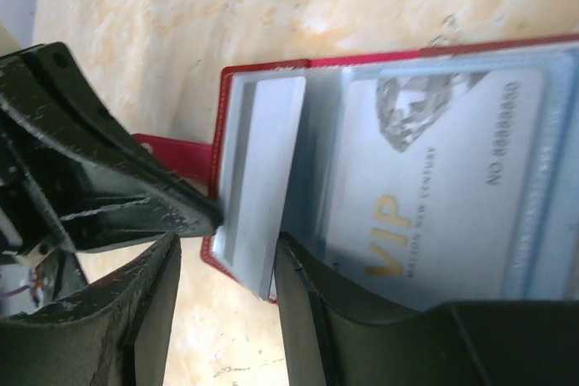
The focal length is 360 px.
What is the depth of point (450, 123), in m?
0.097
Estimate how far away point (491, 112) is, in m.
0.090
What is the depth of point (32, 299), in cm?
50.3
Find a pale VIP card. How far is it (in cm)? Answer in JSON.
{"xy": [436, 132], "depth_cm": 9.9}
